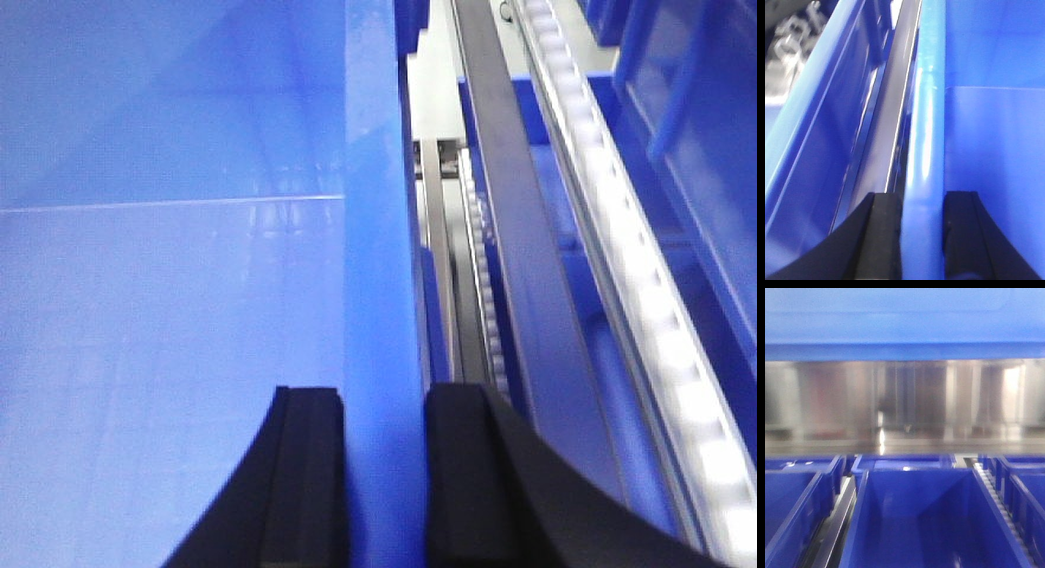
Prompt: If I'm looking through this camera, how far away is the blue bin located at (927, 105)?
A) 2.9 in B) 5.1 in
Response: B) 5.1 in

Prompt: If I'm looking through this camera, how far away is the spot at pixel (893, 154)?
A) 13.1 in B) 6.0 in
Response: A) 13.1 in

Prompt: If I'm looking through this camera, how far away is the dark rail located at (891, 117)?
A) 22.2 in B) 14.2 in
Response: B) 14.2 in

